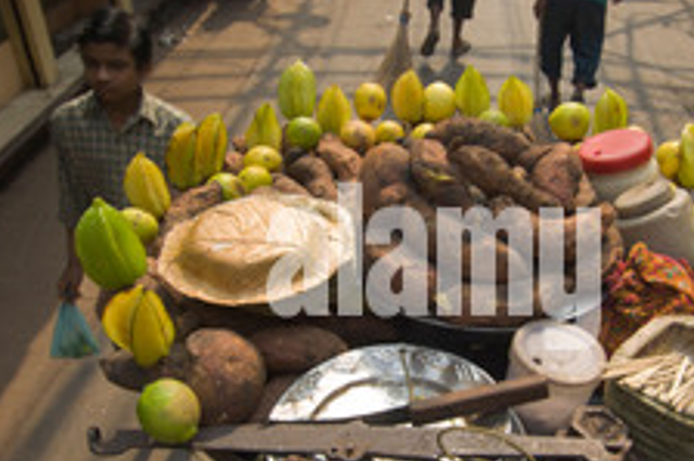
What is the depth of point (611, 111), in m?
2.31
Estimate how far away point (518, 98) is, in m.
2.40
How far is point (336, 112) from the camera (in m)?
2.29
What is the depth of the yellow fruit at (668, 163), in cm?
223.0
